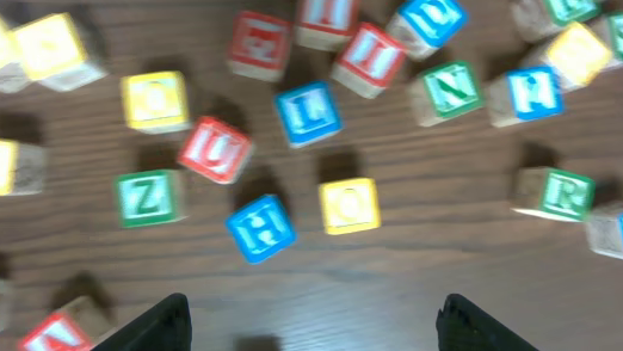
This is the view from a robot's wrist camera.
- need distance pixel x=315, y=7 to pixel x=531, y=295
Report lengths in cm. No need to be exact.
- 24 centimeters
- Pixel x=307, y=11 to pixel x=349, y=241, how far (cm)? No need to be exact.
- 15 centimeters
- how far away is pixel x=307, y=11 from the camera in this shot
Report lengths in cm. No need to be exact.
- 23 centimeters
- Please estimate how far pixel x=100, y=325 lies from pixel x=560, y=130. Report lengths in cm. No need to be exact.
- 33 centimeters
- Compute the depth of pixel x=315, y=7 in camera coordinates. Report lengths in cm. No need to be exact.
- 23 centimeters
